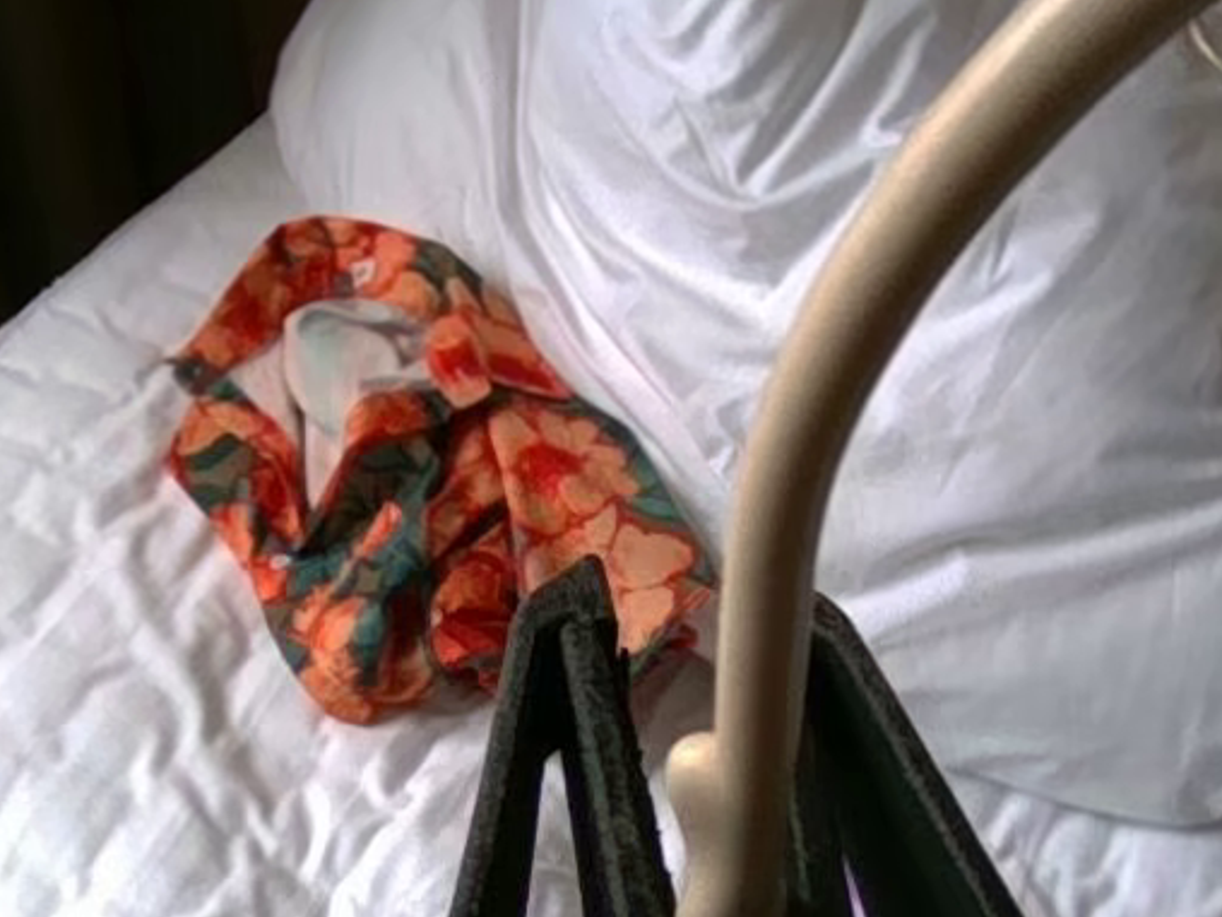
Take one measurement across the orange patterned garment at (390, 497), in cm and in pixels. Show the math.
Actual size ≈ 22.7 cm
Opposite edges: (251, 588), (568, 383)
Size in pixels = √((568 - 251)² + (588 - 383)²) = 378 px
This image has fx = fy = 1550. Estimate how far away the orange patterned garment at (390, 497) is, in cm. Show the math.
Depth = focal length · actual size / size in pixels = 1550 · 22.7 / 378 = 93.1 cm
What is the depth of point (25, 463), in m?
1.003
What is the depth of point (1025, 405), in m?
0.784
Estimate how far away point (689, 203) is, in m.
0.854
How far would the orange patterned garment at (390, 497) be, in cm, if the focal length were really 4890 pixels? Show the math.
Depth = focal length · actual size / size in pixels = 4890 · 22.7 / 378 = 293.7 cm
